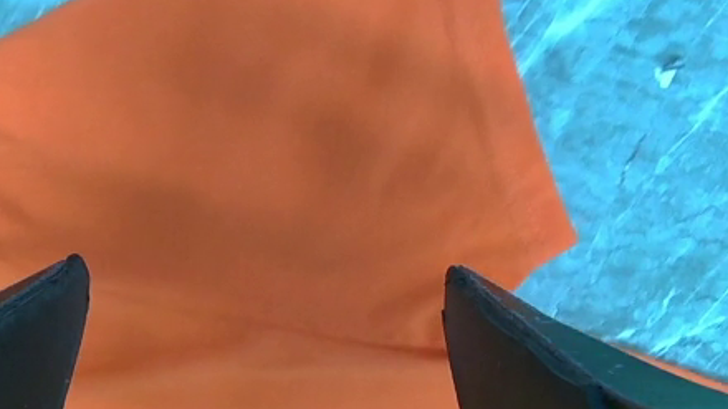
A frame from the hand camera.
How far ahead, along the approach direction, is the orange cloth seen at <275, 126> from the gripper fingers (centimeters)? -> 7.3
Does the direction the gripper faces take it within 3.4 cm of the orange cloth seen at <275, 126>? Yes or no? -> yes
